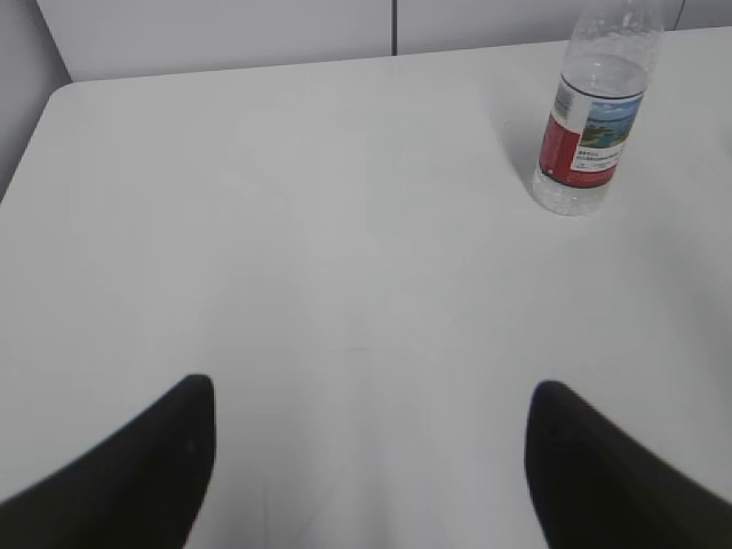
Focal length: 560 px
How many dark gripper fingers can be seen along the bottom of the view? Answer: Two dark gripper fingers can be seen.
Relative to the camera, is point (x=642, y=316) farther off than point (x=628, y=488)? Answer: Yes
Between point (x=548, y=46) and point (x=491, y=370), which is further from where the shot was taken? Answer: point (x=548, y=46)
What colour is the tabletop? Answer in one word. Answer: White
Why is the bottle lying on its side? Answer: The bottle isn't on its side; it's standing upright.
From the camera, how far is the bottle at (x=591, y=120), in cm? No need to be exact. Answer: 42
